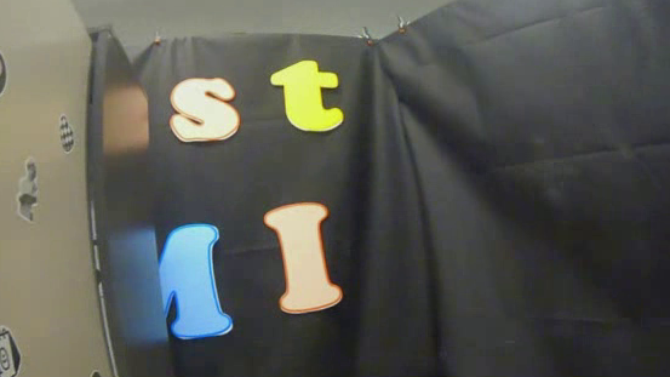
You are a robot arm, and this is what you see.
Looking through the camera, point (525, 320) is about 72.2 centimetres away.
The distance between the camera and point (536, 293) comes out to 71.9 centimetres.
When point (44, 320) and point (333, 224) are compared by camera distance, the farther is point (333, 224).
The distance between the lens and point (110, 28) is 46.3 centimetres.
